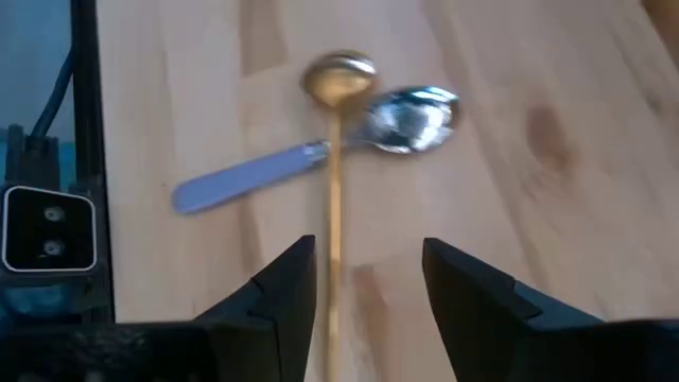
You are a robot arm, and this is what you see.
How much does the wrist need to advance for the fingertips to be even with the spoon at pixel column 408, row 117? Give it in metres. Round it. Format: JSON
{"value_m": 0.08}
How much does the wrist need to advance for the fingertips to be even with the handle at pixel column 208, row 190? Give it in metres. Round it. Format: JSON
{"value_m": 0.09}
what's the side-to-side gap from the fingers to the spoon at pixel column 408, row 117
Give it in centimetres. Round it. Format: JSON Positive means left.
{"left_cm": -2}
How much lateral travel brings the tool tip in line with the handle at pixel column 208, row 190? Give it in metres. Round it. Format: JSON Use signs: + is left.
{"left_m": 0.09}
